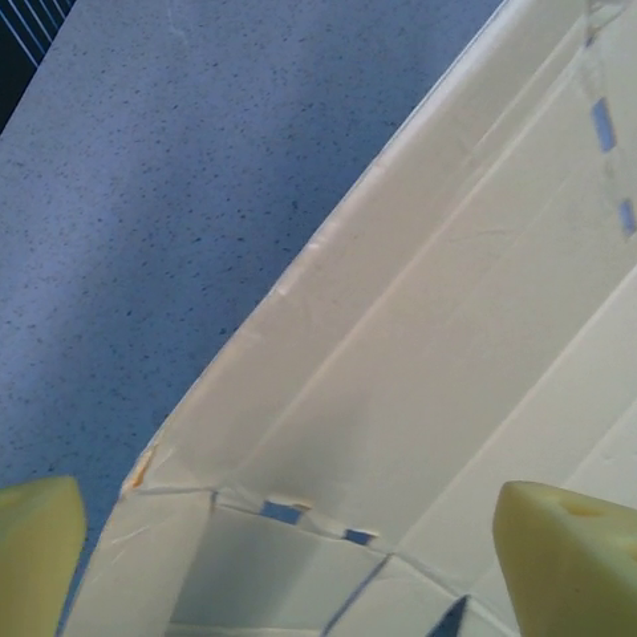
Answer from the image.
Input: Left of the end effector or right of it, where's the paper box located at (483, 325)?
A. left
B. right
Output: B.
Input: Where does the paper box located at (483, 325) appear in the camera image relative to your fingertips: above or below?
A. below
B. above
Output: B.
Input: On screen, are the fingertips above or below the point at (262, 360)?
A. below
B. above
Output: A.
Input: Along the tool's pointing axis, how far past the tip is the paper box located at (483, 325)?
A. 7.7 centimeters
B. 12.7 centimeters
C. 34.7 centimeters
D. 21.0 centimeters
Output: A.
